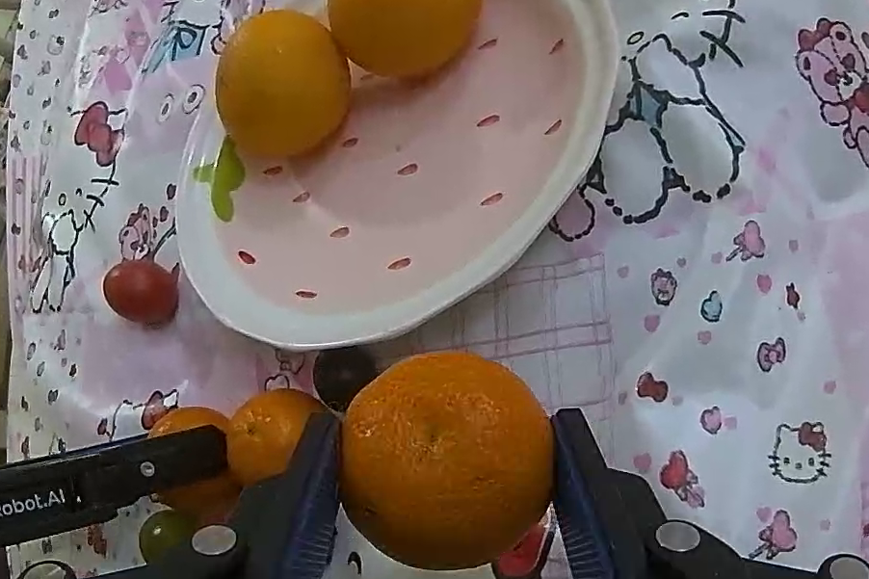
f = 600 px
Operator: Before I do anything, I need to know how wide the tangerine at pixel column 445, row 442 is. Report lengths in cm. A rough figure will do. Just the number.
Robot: 4
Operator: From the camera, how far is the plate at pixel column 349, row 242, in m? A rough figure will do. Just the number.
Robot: 0.23
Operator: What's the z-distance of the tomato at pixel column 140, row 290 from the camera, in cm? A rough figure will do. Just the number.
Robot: 25
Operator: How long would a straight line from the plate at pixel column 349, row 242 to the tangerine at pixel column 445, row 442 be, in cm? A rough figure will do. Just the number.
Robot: 14
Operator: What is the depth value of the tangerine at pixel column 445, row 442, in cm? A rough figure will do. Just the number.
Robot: 10
